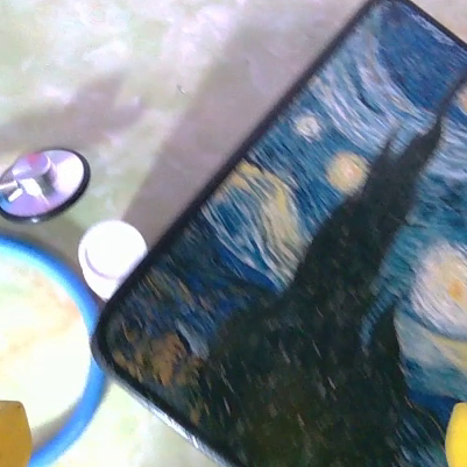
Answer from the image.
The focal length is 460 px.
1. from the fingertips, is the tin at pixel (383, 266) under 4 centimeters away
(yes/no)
No
